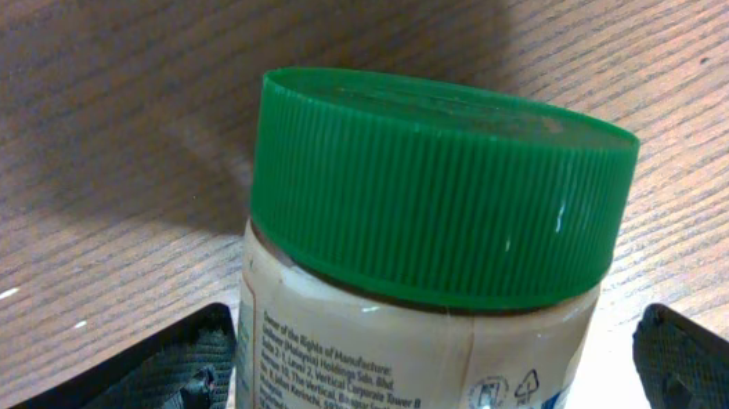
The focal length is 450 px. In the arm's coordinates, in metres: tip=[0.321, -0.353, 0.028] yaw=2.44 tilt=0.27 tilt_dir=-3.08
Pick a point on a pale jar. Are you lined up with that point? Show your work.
Pale jar: pixel (401, 348)
Going straight down, the gripper lands at: (406, 258)
Gap right in the image ≈ -0.010 m
Gap up in the image ≈ 0.018 m (measured in the arm's xy plane; from this camera angle, the point appears below the landing spot)
Image right, in the arm's axes = (cos(yaw), sin(yaw)) = (cos(2.44), sin(2.44)) = (-0.764, 0.645)
Image up, in the arm's axes = (-sin(yaw), cos(yaw)) = (-0.645, -0.764)
Move = gap right × image right + gap up × image up = -0.010 × (-0.764, 0.645) + 0.018 × (-0.645, -0.764) = (-0.004, -0.020) m
Target = tip + move = (0.321, -0.353) + (-0.004, -0.020) = (0.317, -0.373) m
Distance to move = √((-0.004)² + (-0.020)²) = 0.02040 m
Lined up (within 0.02 m)? 0.02040 ≥ 0.02, so no
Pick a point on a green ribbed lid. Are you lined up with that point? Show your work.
Green ribbed lid: pixel (444, 189)
Going straight down, the gripper lands at: (406, 258)
Gap right in the image ≈ -0.004 m
Gap up in the image ≈ 0.040 m
Image right, in the arm's axes = (cos(yaw), sin(yaw)) = (cos(2.44), sin(2.44)) = (-0.764, 0.645)
Image up, in the arm's axes = (-sin(yaw), cos(yaw)) = (-0.645, -0.764)
Move = gap right × image right + gap up × image up = -0.004 × (-0.764, 0.645) + 0.040 × (-0.645, -0.764) = (-0.023, -0.033) m
Target = tip + move = (0.321, -0.353) + (-0.023, -0.033) = (0.298, -0.386) m
Distance to move = √((-0.023)² + (-0.033)²) = 0.040 m
Lined up (within 0.02 m)? 0.040 ≥ 0.02, so no
